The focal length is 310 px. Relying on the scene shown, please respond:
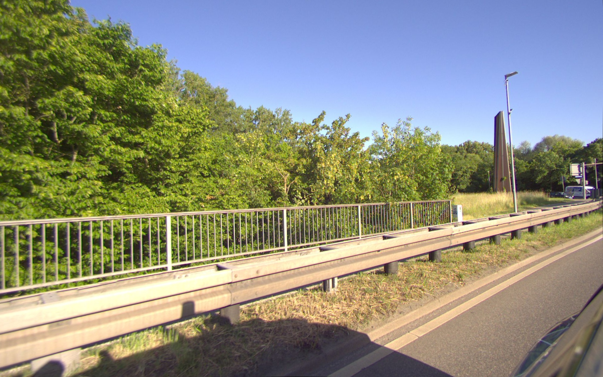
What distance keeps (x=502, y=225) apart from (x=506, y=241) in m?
0.78

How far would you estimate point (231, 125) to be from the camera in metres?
76.1

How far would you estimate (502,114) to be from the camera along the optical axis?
4318cm

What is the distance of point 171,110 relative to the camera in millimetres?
12349

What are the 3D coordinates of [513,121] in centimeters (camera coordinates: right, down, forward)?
(1327, -374, 1920)

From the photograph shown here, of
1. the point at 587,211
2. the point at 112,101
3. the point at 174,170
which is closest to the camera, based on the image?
the point at 112,101

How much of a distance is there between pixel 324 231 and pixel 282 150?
46.5 meters

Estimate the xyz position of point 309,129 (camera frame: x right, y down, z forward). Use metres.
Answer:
(0.59, -2.64, 15.43)

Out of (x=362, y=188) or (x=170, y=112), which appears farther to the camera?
(x=170, y=112)

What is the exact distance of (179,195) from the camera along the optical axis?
1071cm

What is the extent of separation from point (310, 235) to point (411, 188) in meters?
3.50

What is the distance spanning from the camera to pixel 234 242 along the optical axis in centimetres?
1493

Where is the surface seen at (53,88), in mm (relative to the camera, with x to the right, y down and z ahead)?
(-4902, -1870, 6267)

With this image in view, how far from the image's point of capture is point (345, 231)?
28.1 feet

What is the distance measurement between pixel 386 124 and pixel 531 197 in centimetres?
2948

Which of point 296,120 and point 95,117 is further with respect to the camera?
point 296,120

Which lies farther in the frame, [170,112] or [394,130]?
[170,112]

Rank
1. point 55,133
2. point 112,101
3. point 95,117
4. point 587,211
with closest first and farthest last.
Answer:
1. point 55,133
2. point 95,117
3. point 112,101
4. point 587,211

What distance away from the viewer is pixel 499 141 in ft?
144

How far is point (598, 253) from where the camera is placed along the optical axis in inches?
269

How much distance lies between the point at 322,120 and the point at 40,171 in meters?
11.7

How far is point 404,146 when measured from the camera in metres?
10.1

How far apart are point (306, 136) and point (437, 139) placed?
5.95 m
